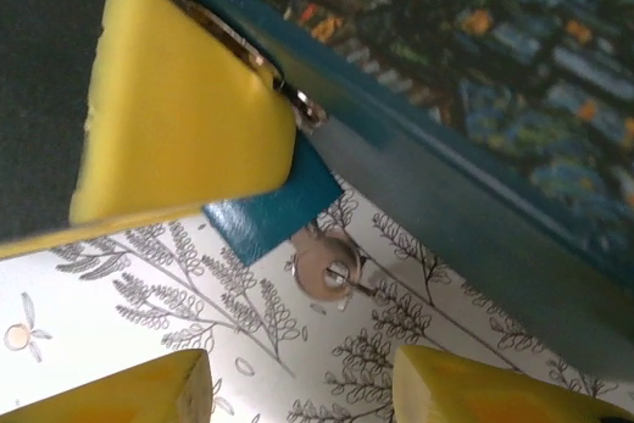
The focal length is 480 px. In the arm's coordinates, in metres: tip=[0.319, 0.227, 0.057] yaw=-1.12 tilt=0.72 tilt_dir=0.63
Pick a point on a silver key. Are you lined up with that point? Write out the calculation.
Silver key: at (324, 270)
Spot straight below the gripper: (325, 354)
Gap right in the picture: about 0.000 m
Gap up in the picture: about 0.023 m
Picture right, in the arm's axes = (cos(yaw), sin(yaw)) = (cos(-1.12), sin(-1.12)) = (0.436, -0.900)
Picture up, in the arm's axes = (-sin(yaw), cos(yaw)) = (0.900, 0.436)
Move = gap right * picture right + gap up * picture up = 0.000 * (0.436, -0.900) + 0.023 * (0.900, 0.436) = (0.021, 0.010) m
Goal = tip + move = (0.319, 0.227) + (0.021, 0.010) = (0.340, 0.237) m
Distance to move = sqrt(0.021^2 + 0.010^2) = 0.023 m
Lined up (within 0.02 m)? 0.023 >= 0.02, so no
